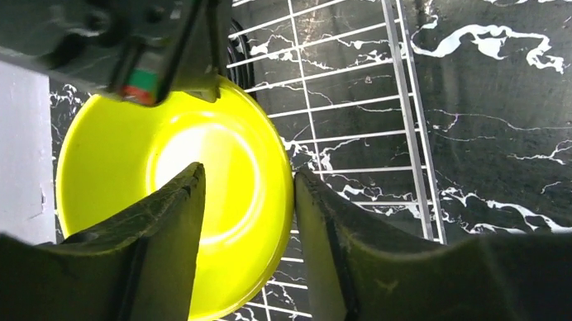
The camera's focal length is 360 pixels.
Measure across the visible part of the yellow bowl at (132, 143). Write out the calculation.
True size ≈ 11.1 cm
Edge pixels: (79, 113), (284, 249)
Size in pixels = √((284 − 79)² + (249 − 113)²) = 246 px
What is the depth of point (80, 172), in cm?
17.2
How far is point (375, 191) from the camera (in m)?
0.317
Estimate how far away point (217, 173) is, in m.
0.184
